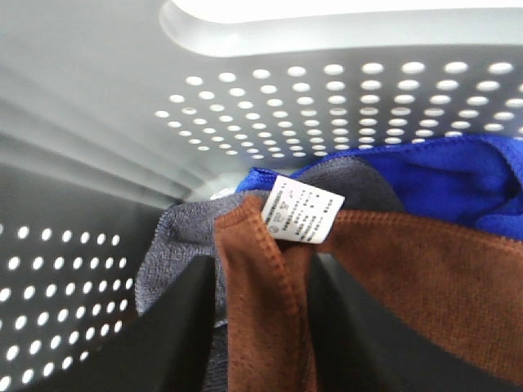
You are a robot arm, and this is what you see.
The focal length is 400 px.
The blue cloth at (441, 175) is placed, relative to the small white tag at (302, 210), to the right in this shot.
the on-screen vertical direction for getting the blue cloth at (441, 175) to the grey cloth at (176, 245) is down
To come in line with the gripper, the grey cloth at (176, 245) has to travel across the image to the right.
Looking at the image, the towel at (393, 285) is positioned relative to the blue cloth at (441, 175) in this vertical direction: down.
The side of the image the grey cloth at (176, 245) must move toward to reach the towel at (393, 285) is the right.
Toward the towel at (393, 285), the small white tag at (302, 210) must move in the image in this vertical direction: down.
